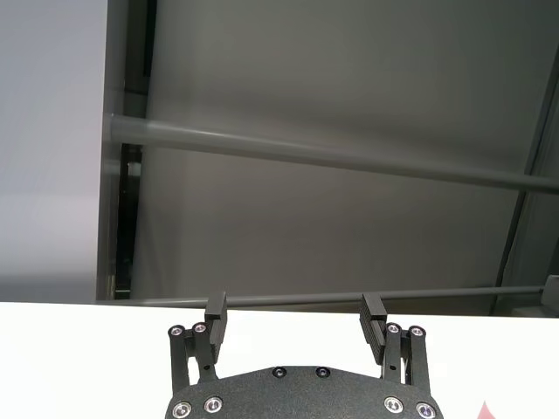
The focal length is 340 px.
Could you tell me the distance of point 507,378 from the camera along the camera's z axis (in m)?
0.410

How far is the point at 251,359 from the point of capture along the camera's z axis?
1.239ft

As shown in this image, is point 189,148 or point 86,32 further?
point 189,148

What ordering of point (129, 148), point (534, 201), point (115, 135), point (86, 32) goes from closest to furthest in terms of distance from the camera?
1. point (86, 32)
2. point (115, 135)
3. point (129, 148)
4. point (534, 201)

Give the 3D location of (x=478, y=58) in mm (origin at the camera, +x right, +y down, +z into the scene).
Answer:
(625, -466, 1051)

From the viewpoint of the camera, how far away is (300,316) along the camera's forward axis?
0.491 m

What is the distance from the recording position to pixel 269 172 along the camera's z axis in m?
0.912

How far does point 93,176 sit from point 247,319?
282 mm

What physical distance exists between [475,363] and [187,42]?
2.702 ft

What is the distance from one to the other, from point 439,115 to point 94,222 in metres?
1.005

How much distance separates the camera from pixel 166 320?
429 mm

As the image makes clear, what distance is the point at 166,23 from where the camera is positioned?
0.775 metres

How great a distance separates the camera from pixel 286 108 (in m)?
0.890

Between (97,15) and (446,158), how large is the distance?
40.87 inches

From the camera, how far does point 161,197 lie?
2.780ft

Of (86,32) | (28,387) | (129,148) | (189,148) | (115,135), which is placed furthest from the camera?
(129,148)

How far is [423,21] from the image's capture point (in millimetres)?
958

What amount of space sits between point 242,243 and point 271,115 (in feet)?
1.145

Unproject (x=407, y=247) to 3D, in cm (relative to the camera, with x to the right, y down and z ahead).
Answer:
(43.5, 12.8, 113.3)

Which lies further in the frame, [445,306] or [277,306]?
[445,306]

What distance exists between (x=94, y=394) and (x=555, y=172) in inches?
61.76

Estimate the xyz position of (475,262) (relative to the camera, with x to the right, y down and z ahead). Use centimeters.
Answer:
(73.6, 19.7, 125.7)

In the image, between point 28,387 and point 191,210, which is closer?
point 28,387
